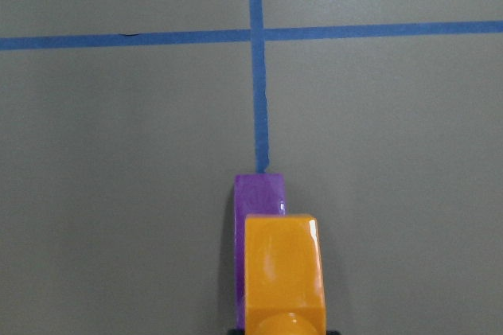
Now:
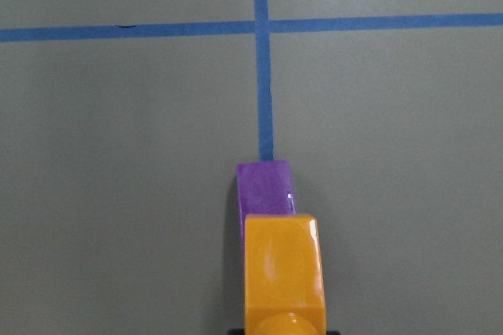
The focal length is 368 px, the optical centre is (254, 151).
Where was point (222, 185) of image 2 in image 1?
[220, 184]
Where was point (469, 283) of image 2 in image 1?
[452, 275]
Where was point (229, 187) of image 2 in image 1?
[227, 186]
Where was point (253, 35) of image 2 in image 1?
[249, 43]
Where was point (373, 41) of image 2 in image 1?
[362, 48]
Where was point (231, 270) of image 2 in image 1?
[229, 264]
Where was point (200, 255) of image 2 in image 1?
[200, 250]
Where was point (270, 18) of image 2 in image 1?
[264, 27]
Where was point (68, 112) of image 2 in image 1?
[74, 116]
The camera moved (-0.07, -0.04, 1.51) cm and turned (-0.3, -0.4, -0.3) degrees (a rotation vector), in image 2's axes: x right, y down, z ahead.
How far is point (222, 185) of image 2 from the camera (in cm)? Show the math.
Same point in image 1: (220, 184)
Lens distortion: small
With the camera's turn undone = (220, 184) rotated by (0.3, 0.4, 0.3) degrees = (222, 182)
Parallax in y = 182 - 185 = -3 px, too small to triangulate
Depth by eye ≈ 23.6 cm
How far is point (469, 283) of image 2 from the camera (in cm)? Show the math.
Same point in image 1: (452, 275)
Lens distortion: small
With the camera's turn undone = (452, 275) rotated by (0.3, 0.4, 0.3) degrees = (454, 274)
Parallax in x = 454 - 469 = -15 px
Pixels from centre = 454 - 254 = 200 px
Depth = (focal length * move right - pixels from centre * move ahead) / parallax = (368 * (-0.07) - 200 * 1.51) / (-15) = (-25.76 - 302) / (-15) = -327.76 / (-15) = 21.9 cm
